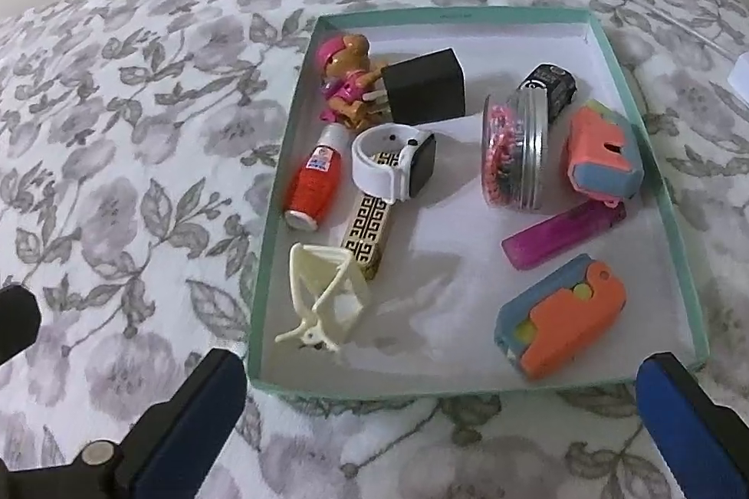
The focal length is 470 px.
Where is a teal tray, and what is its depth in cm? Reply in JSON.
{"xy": [475, 389], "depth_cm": 23.1}
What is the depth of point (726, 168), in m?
0.306
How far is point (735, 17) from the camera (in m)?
0.419
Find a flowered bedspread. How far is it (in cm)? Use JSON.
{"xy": [122, 173], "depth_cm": 32.0}
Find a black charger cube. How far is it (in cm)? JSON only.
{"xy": [425, 97], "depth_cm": 30.7}
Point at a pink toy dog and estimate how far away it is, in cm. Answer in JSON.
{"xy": [347, 81], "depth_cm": 32.1}
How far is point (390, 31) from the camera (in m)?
0.377
